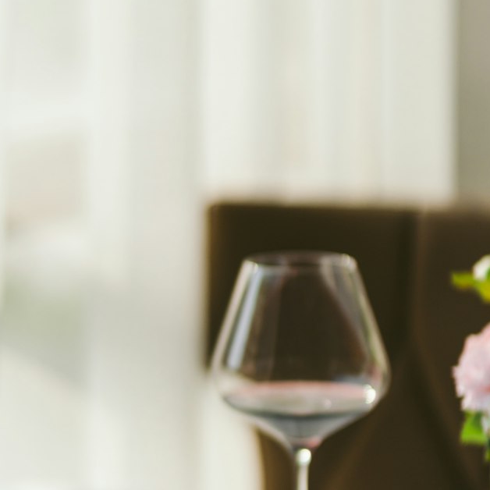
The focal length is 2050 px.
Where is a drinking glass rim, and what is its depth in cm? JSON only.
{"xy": [301, 260], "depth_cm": 122.3}
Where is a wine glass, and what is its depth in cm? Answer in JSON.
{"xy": [299, 374], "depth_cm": 121.6}
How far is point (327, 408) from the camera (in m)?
1.22
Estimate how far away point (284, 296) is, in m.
1.21
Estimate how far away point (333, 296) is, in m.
1.22
